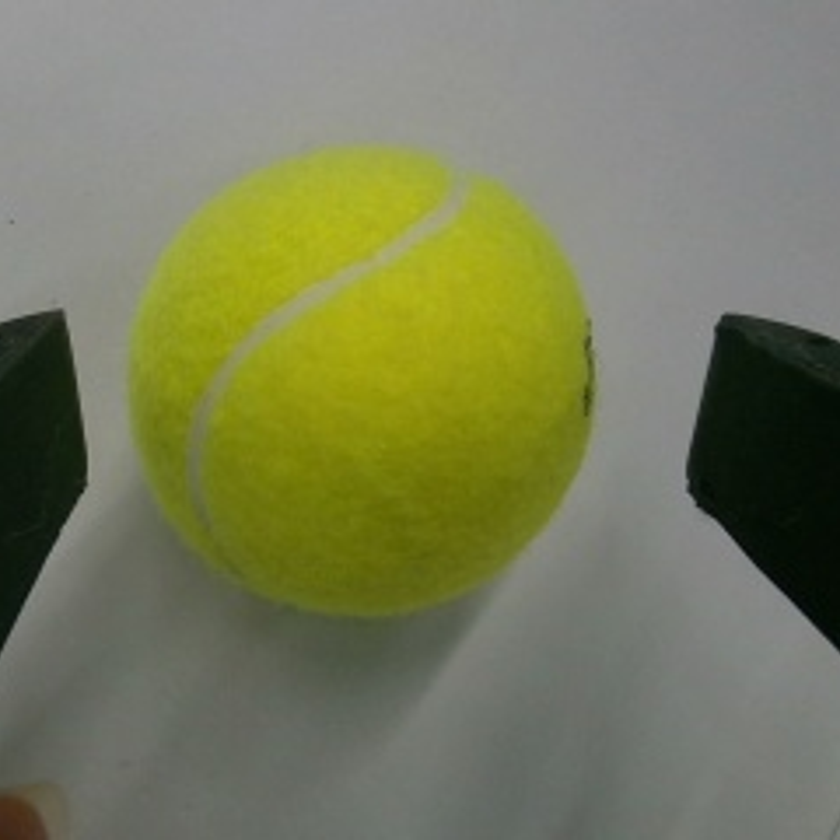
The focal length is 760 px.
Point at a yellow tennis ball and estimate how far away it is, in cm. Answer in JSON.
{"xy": [362, 379], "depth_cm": 8.1}
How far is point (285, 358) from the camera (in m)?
0.083
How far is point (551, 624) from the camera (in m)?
0.137
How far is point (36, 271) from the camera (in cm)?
14.4
